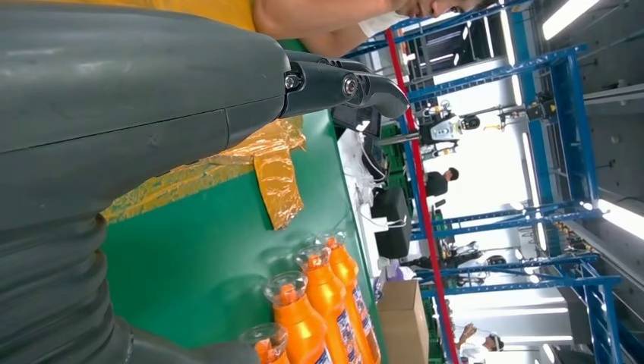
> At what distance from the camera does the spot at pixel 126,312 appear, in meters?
Depth: 0.269 meters.
